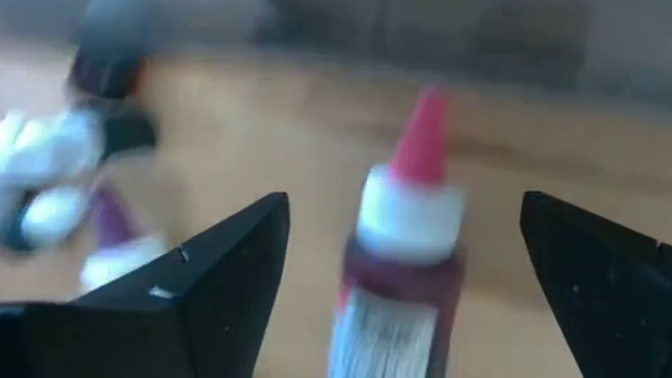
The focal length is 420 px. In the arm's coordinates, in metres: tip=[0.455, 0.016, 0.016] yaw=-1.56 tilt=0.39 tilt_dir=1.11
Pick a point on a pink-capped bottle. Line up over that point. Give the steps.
Pink-capped bottle: at (401, 285)
Spot straight below the gripper: (416, 216)
Error right in the image ≈ -0.001 m
Error up in the image ≈ -0.016 m
Image right, in the arm's axes = (cos(yaw), sin(yaw)) = (cos(-1.56), sin(-1.56)) = (0.011, -1.000)
Image up, in the arm's axes = (-sin(yaw), cos(yaw)) = (1.000, 0.011)
Move = error right * image right + error up * image up = -0.001 * (0.011, -1.000) + (-0.016) * (1.000, 0.011) = (-0.016, 0.001) m
Target = tip + move = (0.455, 0.016) + (-0.016, 0.001) = (0.439, 0.017) m
Distance to move = sqrt((-0.016)^2 + 0.001^2) = 0.016 m
Already lined up (within 0.02 m)? 0.016 < 0.02, so yes
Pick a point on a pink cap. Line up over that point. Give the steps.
Pink cap: at (419, 159)
Spot straight below the gripper: (416, 216)
Error right in the image ≈ -0.001 m
Error up in the image ≈ 0.013 m
Image right, in the arm's axes = (cos(yaw), sin(yaw)) = (cos(-1.56), sin(-1.56)) = (0.011, -1.000)
Image up, in the arm's axes = (-sin(yaw), cos(yaw)) = (1.000, 0.011)
Move = error right * image right + error up * image up = -0.001 * (0.011, -1.000) + 0.013 * (1.000, 0.011) = (0.013, 0.001) m
Target = tip + move = (0.455, 0.016) + (0.013, 0.001) = (0.468, 0.017) m
Distance to move = sqrt(0.013^2 + 0.001^2) = 0.013 m
Already lined up (within 0.02 m)? 0.013 < 0.02, so yes
